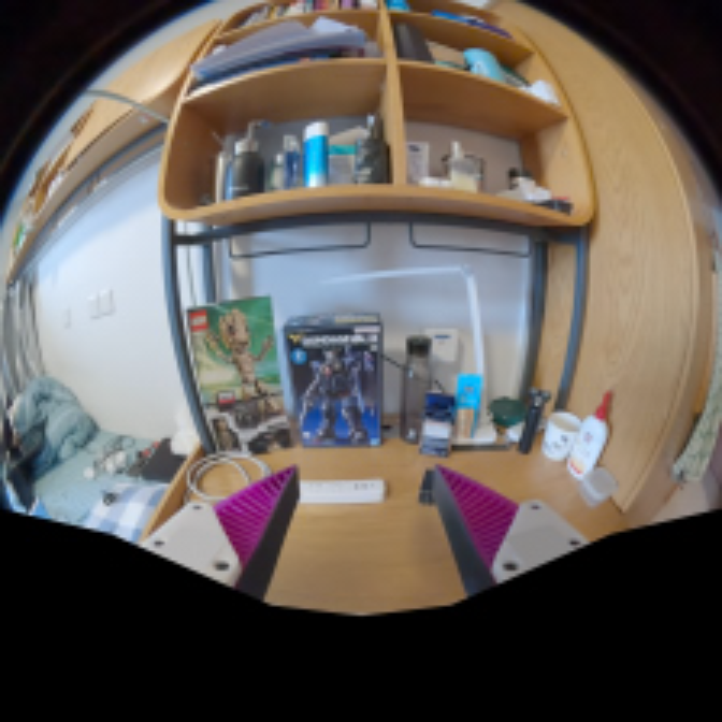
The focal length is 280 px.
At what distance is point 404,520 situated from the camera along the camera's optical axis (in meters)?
0.444

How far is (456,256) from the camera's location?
66.3 cm

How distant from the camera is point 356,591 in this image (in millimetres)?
308

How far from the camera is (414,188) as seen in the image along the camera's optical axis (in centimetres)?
36.6

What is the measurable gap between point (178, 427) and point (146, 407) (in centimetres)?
22.0

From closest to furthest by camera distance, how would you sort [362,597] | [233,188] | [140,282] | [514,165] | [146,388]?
[362,597] < [233,188] < [514,165] < [140,282] < [146,388]

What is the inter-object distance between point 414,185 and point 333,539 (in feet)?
2.010

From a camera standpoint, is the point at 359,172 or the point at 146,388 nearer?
the point at 359,172

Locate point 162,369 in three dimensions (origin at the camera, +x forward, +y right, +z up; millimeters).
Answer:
(763, -658, -30)

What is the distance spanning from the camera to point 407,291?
0.698 m

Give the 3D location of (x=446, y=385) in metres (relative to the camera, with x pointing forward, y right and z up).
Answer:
(0.779, 0.242, -0.071)

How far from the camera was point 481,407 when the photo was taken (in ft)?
2.143

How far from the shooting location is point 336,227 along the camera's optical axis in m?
0.636

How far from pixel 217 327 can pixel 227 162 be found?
339mm

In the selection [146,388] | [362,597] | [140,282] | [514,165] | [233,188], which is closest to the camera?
[362,597]

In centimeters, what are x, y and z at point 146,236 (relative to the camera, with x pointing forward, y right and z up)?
(60.7, -66.4, 38.0)

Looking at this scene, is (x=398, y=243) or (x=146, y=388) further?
(x=146, y=388)

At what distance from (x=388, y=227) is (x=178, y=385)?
0.795 metres

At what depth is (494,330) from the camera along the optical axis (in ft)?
2.386

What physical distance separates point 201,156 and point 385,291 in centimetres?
57.0

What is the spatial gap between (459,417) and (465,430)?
0.039 meters

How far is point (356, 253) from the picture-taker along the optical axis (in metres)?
0.664

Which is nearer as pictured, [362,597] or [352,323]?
[362,597]
